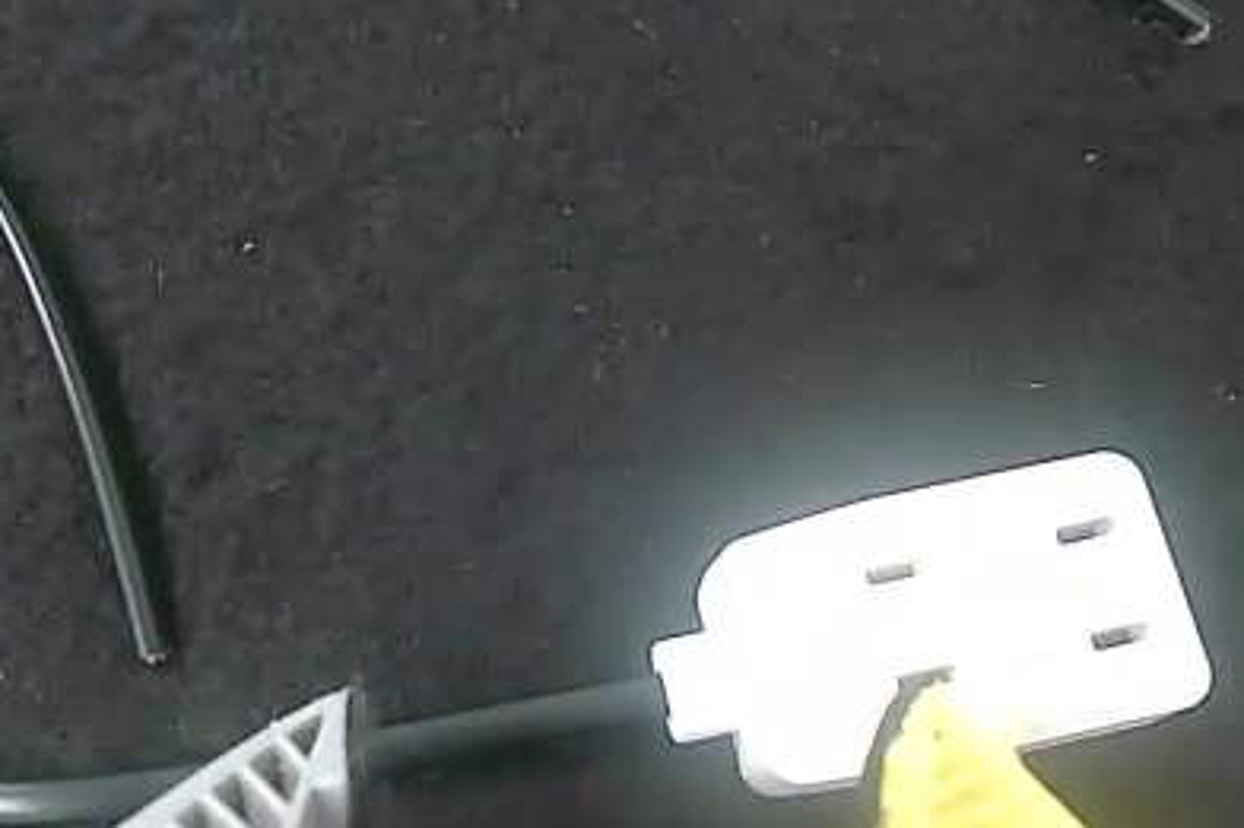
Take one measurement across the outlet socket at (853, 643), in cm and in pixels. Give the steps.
Real span: about 5.6 cm
Opposite edges: (663, 683), (1178, 575)
Span in the image = sqrt((1178 - 663)^2 + (683 - 575)^2) = 526 px
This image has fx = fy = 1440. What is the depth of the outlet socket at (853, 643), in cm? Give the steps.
Depth = focal length * real span / span in the image = 1440 * 5.6 / 526 = 15.3 cm
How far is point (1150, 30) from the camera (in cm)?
20.1
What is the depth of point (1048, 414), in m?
0.181
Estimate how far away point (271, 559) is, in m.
0.167
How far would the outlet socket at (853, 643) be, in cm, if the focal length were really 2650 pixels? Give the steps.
Depth = focal length * real span / span in the image = 2650 * 5.6 / 526 = 28.2 cm
